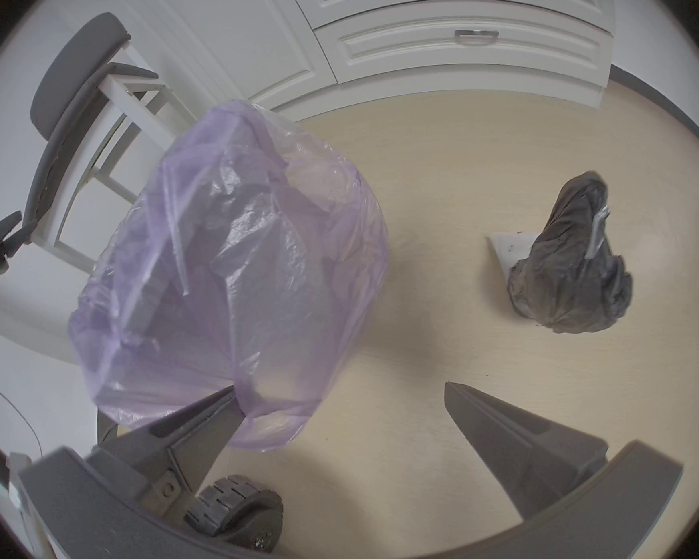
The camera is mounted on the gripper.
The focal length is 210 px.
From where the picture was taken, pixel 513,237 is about 0.215 meters away.
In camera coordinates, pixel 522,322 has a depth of 0.199 meters.
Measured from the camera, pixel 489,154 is 0.307 meters away.
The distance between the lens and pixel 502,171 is 0.284 meters.
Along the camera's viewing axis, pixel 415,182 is 0.336 meters out.
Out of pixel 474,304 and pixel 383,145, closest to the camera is pixel 474,304.
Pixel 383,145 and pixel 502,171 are 0.252 meters apart.
